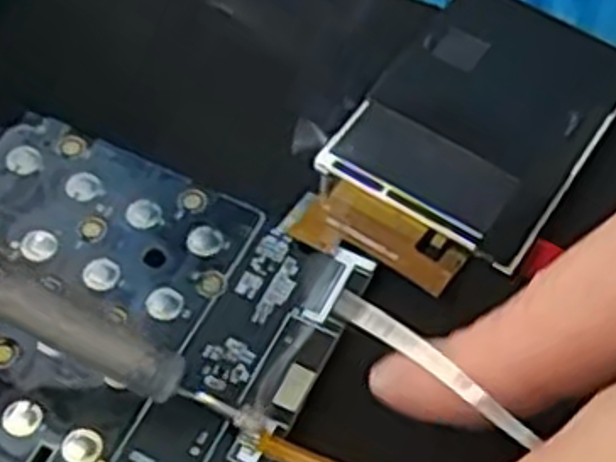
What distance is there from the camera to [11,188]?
19.1 centimetres

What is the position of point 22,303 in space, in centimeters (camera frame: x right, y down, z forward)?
(-4.1, 1.1, 15.2)

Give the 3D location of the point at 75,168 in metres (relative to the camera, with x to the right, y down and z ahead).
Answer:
(-0.042, -0.011, 0.193)

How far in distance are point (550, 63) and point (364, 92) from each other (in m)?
0.04

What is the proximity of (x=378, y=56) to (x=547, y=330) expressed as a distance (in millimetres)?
90

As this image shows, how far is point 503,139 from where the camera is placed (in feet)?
0.66

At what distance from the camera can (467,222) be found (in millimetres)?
191

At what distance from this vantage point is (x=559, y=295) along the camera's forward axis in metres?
0.15

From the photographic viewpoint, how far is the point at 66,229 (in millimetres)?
187

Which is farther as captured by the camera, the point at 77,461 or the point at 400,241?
the point at 400,241

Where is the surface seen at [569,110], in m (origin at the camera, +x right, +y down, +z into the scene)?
(0.051, -0.023, 0.205)

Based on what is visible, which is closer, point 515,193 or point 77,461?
point 77,461

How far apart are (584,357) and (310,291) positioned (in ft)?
0.18

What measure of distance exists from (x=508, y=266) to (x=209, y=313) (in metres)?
0.05

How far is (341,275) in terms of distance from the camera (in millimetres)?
184

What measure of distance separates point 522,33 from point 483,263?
5.5 centimetres

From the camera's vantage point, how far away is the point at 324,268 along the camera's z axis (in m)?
0.18

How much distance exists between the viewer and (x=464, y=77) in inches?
8.31

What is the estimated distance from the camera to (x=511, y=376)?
0.481ft

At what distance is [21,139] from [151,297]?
0.04m
